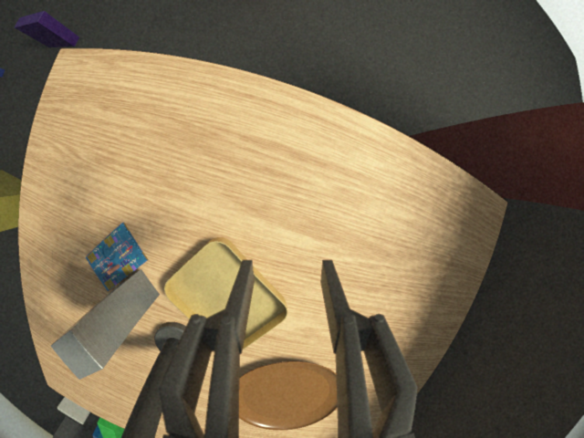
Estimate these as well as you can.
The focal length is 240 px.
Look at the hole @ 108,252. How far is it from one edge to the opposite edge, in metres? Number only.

0.03

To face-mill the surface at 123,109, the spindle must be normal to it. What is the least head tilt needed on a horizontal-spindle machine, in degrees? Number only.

90

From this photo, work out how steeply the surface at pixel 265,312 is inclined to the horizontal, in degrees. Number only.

0

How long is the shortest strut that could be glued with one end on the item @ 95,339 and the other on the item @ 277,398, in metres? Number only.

0.23

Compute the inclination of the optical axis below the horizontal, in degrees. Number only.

78

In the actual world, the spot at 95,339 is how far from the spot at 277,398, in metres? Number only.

0.42

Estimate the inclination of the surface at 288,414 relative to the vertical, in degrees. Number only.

89

